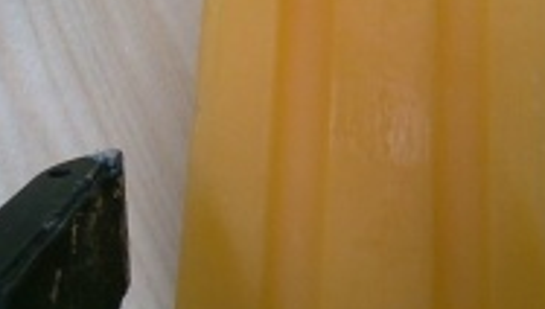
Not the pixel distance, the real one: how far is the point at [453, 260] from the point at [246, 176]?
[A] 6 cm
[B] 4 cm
[B] 4 cm
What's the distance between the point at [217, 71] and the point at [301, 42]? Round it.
2 cm.
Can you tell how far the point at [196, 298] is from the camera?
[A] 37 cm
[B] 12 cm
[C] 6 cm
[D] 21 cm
[B] 12 cm
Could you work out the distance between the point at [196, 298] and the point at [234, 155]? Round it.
3 cm.
